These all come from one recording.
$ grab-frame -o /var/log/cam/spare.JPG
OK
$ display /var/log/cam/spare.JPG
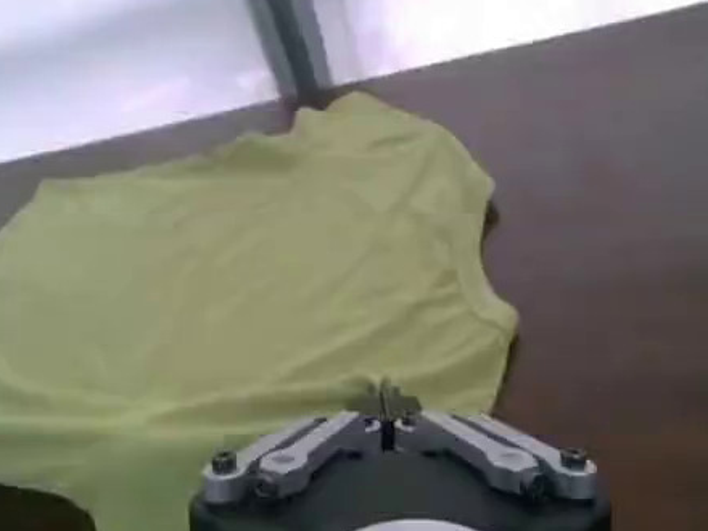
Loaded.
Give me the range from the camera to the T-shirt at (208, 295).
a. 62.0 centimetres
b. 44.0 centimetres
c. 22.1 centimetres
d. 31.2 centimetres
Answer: b
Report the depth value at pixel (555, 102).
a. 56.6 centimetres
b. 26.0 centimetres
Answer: a
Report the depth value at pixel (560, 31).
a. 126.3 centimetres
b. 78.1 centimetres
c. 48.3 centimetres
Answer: b
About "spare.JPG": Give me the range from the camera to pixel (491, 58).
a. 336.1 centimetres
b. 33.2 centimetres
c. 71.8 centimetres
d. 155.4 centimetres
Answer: c
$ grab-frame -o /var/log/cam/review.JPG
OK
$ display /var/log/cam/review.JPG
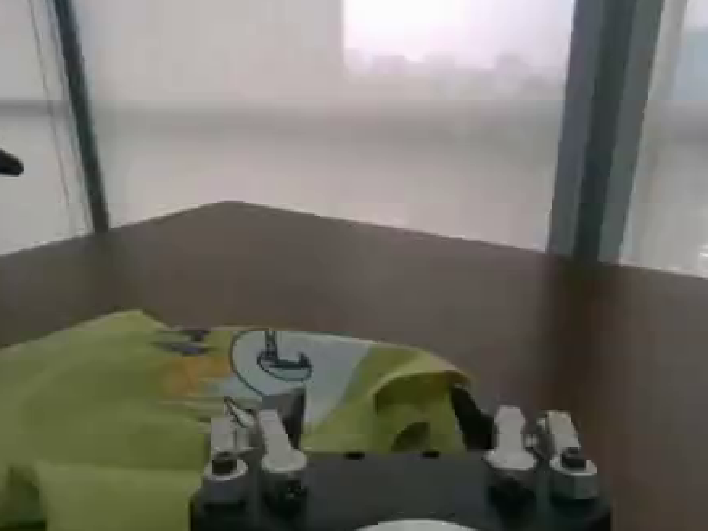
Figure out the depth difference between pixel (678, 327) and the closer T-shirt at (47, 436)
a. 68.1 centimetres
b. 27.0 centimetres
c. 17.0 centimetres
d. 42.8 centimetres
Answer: c
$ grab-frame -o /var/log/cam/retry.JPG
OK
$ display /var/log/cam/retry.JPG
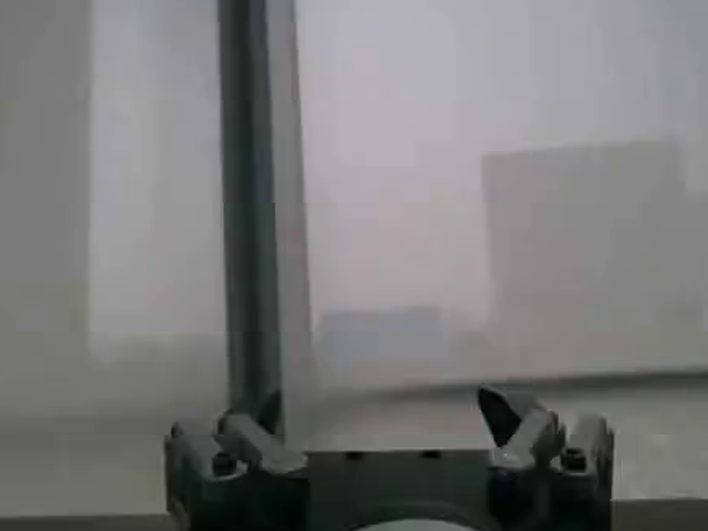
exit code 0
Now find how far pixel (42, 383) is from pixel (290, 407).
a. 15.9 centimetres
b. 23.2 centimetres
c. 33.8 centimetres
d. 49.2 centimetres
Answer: d
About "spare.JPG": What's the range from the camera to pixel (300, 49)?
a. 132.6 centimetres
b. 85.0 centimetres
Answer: b
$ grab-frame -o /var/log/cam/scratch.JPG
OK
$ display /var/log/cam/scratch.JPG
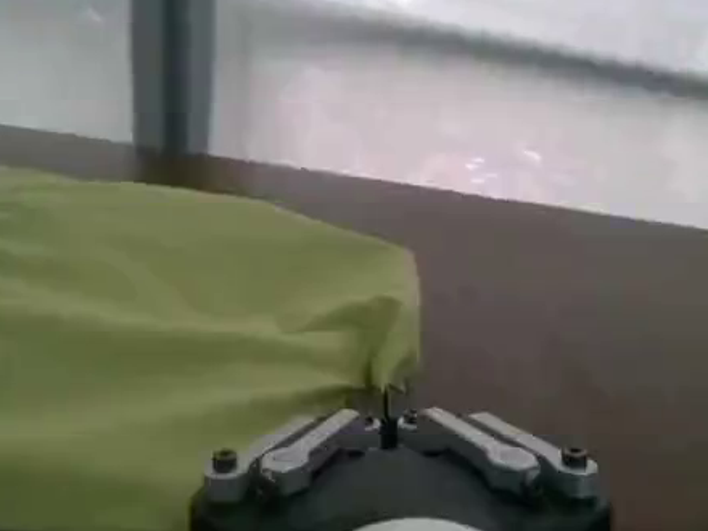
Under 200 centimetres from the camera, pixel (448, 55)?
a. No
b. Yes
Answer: b
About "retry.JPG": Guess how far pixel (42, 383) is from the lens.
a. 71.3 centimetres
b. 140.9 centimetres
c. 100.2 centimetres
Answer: c
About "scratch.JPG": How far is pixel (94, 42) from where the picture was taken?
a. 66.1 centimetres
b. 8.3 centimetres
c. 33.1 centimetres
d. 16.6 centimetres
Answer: a
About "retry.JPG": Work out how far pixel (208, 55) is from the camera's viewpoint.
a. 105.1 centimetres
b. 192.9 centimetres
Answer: a
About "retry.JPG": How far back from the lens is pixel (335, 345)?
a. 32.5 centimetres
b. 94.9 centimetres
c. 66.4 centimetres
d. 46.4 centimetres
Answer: b
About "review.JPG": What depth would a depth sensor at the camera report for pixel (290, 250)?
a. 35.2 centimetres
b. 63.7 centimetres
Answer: b
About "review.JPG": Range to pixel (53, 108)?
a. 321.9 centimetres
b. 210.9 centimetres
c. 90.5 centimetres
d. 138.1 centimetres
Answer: d
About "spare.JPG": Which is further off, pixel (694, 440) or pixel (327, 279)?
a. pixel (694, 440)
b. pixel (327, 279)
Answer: b
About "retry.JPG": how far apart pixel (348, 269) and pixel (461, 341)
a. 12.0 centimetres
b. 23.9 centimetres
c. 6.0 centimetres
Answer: b
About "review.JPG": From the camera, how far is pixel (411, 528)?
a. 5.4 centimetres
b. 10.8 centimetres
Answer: b
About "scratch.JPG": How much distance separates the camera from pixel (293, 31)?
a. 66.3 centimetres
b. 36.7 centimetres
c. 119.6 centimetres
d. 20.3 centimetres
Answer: a
